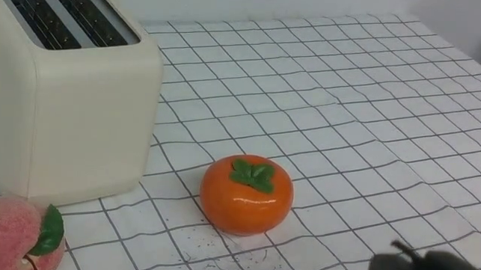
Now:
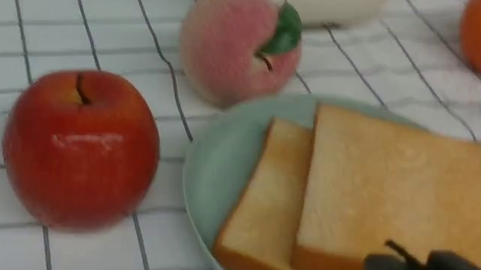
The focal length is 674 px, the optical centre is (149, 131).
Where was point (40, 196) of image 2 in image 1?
out of view
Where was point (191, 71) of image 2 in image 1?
out of view
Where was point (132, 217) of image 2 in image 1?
out of view
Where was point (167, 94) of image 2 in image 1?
out of view
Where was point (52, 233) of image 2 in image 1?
out of view
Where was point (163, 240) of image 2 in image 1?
out of view
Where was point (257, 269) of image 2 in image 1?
out of view
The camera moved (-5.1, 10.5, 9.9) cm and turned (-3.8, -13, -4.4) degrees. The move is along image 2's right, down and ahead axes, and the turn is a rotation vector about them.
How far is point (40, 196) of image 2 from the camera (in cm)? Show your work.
In image 1: out of view, so can't triangulate
Depth ≈ 31.4 cm
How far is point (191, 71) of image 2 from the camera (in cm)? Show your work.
In image 1: out of view, so can't triangulate
Depth ≈ 42.9 cm
